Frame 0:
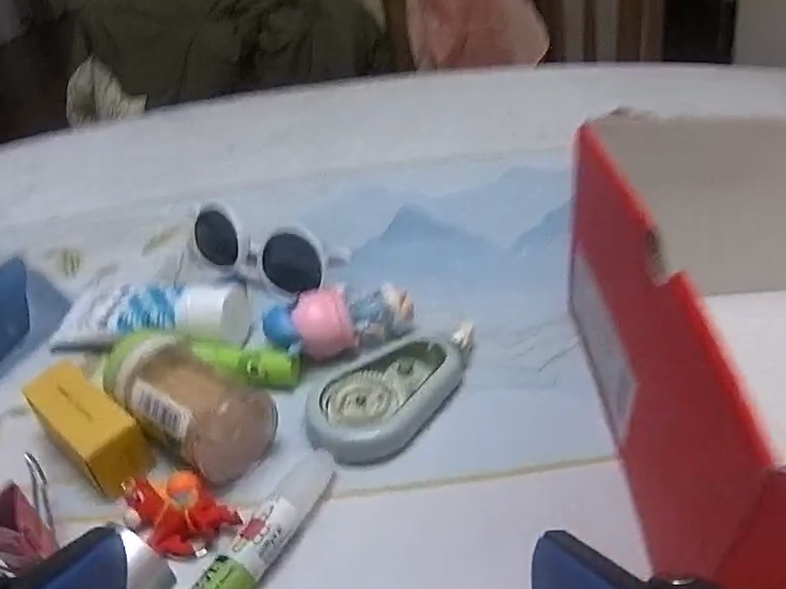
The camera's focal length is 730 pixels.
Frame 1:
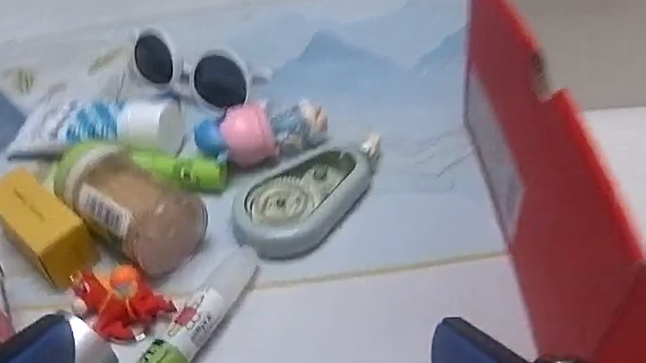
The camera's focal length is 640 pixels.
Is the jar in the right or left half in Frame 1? left
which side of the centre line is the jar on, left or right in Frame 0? left
